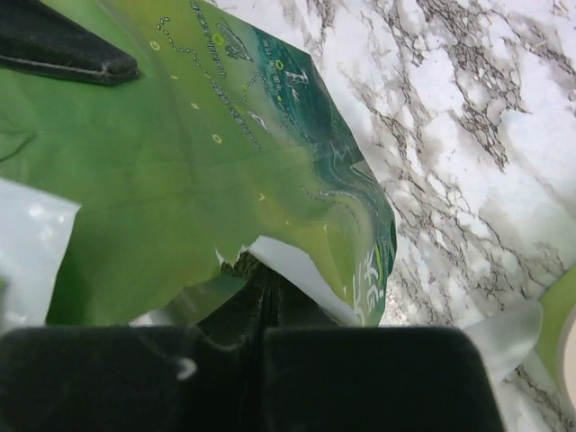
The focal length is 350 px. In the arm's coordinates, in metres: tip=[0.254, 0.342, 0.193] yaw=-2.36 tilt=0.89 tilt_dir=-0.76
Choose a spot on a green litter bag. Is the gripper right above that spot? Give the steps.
Green litter bag: at (209, 159)
Where the gripper would land: (290, 242)
Gap right in the picture ≈ -0.017 m
Gap up in the picture ≈ 0.037 m
Picture right, in the arm's axes = (cos(yaw), sin(yaw)) = (cos(-2.36), sin(-2.36)) = (-0.710, -0.704)
Picture up, in the arm's axes = (-sin(yaw), cos(yaw)) = (0.704, -0.710)
Move = gap right · picture right + gap up · picture up = -0.017 · (-0.710, -0.704) + 0.037 · (0.704, -0.710) = (0.038, -0.014) m
Target = tip + move = (0.254, 0.342) + (0.038, -0.014) = (0.292, 0.328) m
Length of the move = √(0.038² + (-0.014)²) = 0.040 m
Lined up (within 0.02 m)? 0.040 ≥ 0.02, so no
